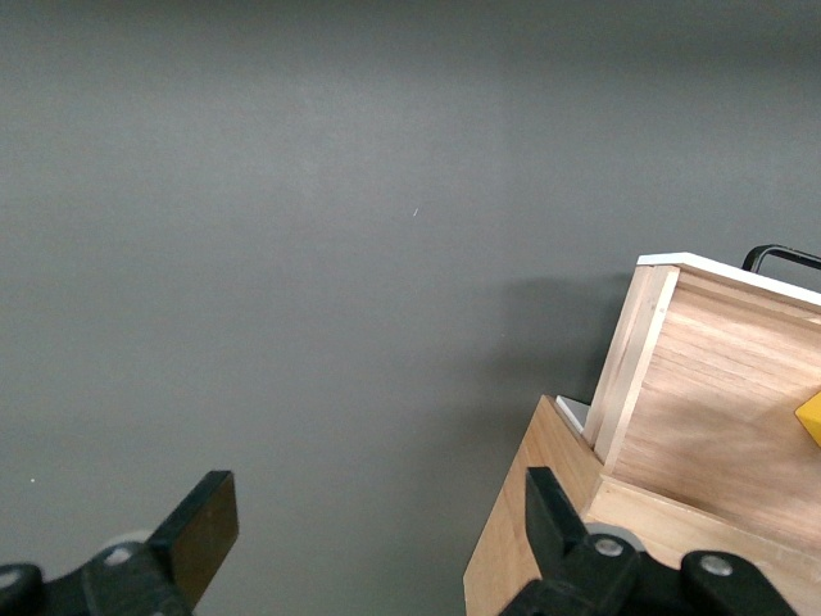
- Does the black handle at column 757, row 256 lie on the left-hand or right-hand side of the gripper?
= right
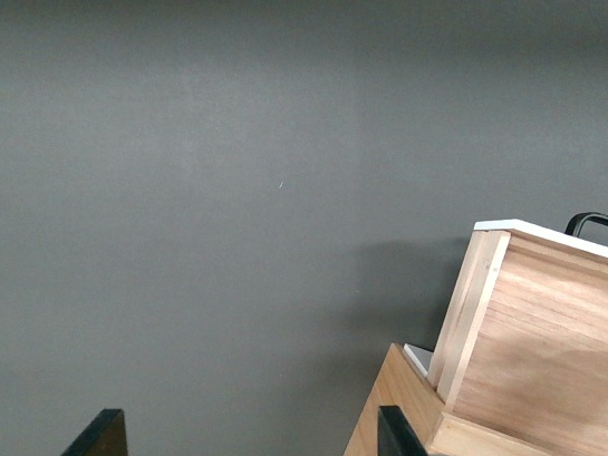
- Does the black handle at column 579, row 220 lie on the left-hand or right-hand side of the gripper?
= right
